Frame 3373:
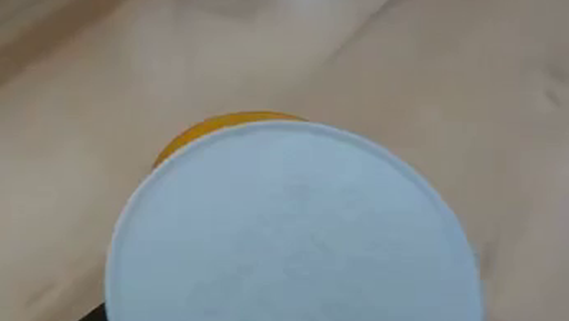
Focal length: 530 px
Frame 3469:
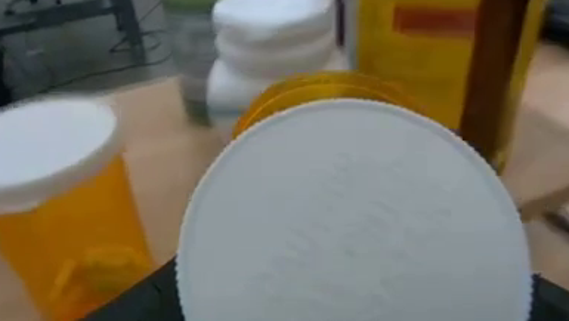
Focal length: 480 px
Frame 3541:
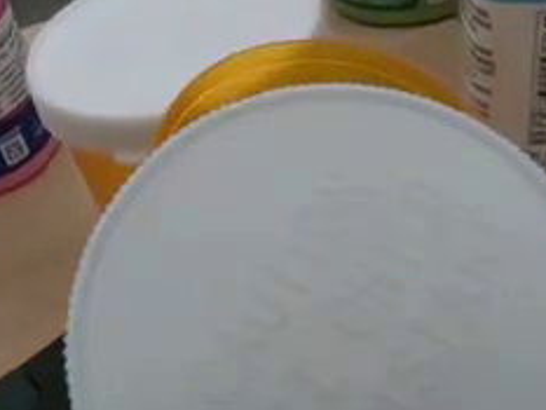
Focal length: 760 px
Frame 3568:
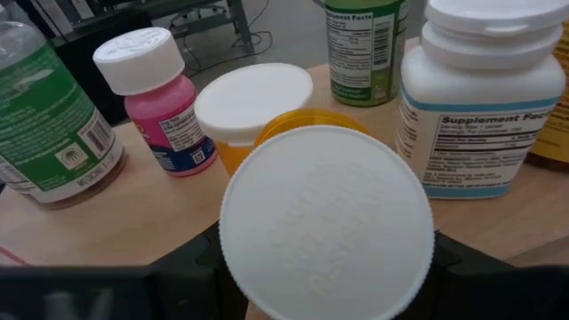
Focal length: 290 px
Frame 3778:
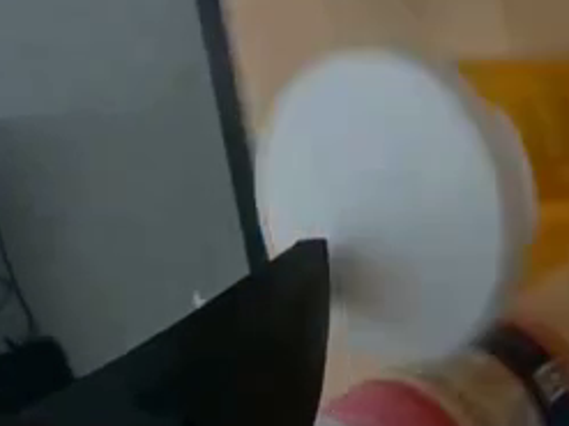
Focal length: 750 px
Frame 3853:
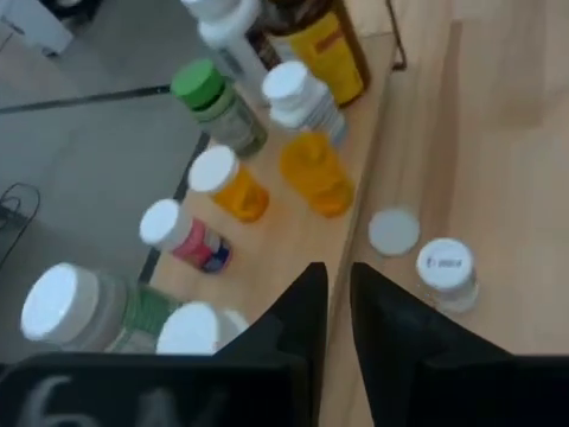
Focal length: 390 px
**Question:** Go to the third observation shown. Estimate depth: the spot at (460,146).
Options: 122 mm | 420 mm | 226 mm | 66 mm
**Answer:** 66 mm

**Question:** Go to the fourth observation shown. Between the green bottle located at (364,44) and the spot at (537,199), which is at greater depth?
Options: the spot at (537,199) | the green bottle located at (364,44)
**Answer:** the green bottle located at (364,44)

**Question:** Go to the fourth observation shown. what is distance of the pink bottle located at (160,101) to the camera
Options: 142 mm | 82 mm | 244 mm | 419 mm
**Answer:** 142 mm

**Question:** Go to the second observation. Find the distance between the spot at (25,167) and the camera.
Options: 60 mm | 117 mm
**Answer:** 117 mm

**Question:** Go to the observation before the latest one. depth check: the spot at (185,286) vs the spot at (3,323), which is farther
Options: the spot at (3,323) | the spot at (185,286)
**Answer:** the spot at (3,323)

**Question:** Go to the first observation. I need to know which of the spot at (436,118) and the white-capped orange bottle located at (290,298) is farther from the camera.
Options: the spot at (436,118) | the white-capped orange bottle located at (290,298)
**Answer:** the spot at (436,118)

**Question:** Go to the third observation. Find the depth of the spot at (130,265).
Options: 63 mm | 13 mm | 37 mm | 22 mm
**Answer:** 63 mm

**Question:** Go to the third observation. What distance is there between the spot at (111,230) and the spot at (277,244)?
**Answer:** 14 mm

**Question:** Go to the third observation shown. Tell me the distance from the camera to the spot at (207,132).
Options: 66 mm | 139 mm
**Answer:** 66 mm

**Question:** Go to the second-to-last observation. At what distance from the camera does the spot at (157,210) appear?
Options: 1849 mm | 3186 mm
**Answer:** 1849 mm

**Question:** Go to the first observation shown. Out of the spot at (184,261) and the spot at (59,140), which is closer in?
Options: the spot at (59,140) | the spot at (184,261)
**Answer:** the spot at (184,261)

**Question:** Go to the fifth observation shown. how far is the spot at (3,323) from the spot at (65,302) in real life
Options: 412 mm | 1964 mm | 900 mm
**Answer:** 412 mm

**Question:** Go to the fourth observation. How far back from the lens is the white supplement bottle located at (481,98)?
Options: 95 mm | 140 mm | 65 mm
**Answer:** 95 mm

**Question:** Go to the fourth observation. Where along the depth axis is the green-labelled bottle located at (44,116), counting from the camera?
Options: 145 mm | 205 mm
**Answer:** 145 mm

